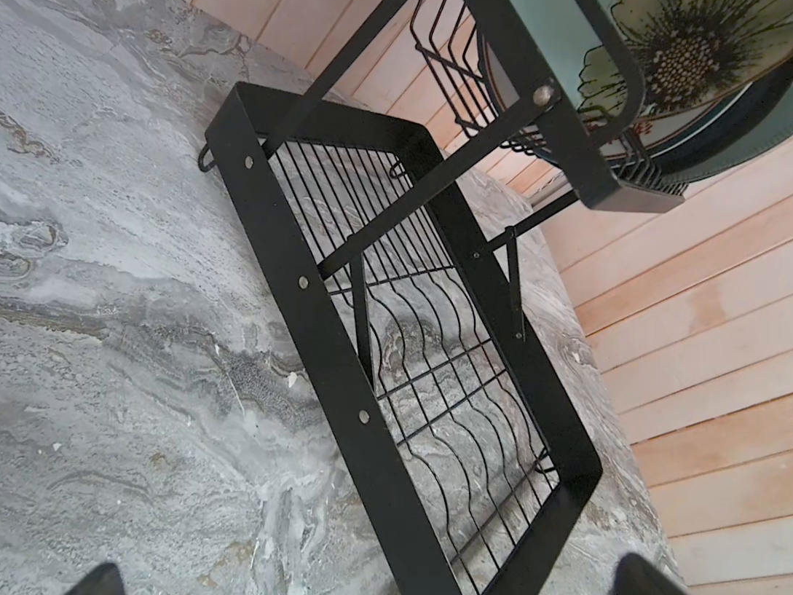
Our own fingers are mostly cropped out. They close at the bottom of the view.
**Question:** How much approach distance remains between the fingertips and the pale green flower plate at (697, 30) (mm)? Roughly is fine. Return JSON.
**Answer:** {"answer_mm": 236}

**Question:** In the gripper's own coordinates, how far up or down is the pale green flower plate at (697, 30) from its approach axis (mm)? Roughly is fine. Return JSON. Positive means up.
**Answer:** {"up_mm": 93}

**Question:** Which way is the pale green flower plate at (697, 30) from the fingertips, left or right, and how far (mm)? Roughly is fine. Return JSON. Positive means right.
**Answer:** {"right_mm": 183}

